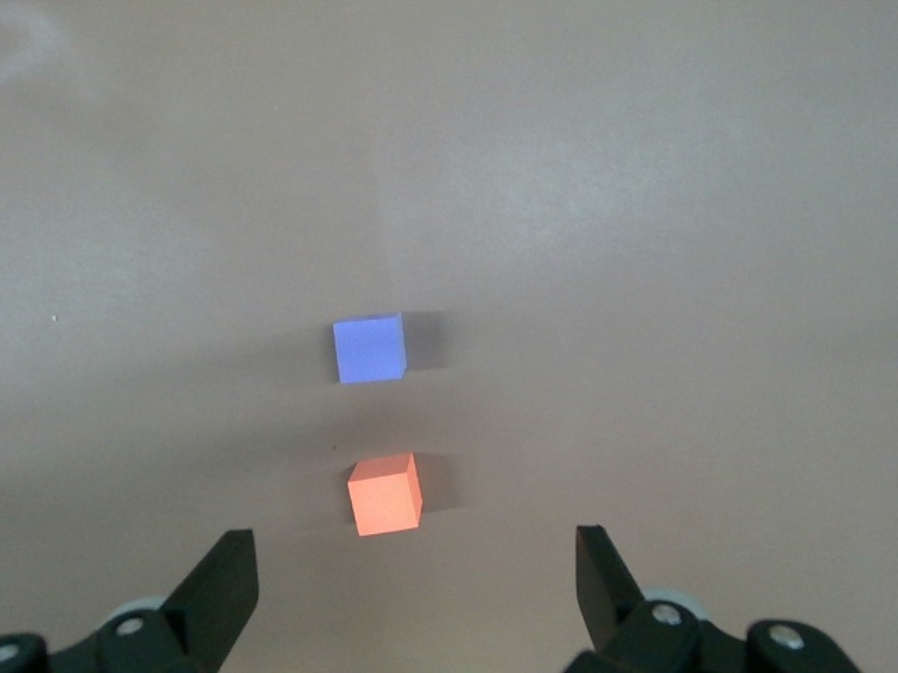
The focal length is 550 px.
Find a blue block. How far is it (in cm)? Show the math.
Location: (369, 340)
Opposite edges: (337, 352), (404, 345)
Apparent size = √((404 − 337)² + (352 − 345)²) = 67 px
Real size ≈ 6.5 cm
Distance = focal length × real size ÷ apparent size = 550 × 6.5 ÷ 67 = 53.4 cm
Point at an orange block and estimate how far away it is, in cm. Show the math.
Location: (385, 491)
Opposite edges: (378, 459), (392, 530)
Apparent size = √((392 − 378)² + (530 − 459)²) = 72 px
Real size ≈ 7.5 cm
Distance = focal length × real size ÷ apparent size = 550 × 7.5 ÷ 72 = 57.3 cm
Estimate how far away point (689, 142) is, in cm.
54.4
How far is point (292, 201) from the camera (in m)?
0.562
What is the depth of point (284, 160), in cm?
55.6
